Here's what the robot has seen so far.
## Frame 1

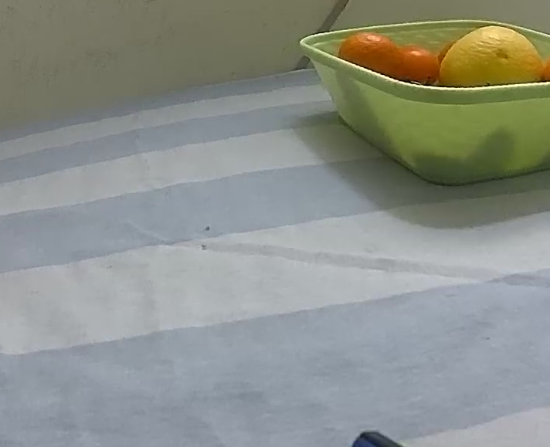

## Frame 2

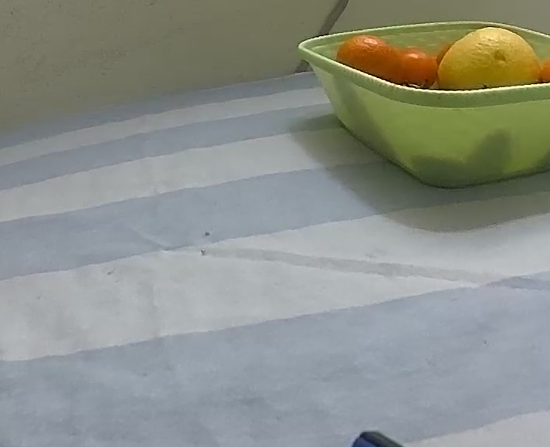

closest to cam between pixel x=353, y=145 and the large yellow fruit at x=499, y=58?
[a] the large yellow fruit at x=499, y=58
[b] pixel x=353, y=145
[a] the large yellow fruit at x=499, y=58
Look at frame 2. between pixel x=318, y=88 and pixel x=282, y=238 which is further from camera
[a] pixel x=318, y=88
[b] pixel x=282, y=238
[a] pixel x=318, y=88
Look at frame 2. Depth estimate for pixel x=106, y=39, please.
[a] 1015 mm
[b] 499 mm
[b] 499 mm
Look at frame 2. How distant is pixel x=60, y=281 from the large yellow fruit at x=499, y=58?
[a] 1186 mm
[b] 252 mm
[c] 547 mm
[b] 252 mm
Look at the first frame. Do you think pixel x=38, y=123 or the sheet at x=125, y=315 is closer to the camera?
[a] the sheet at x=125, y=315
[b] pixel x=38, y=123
[a] the sheet at x=125, y=315
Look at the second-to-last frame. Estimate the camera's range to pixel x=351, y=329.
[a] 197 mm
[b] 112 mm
[a] 197 mm
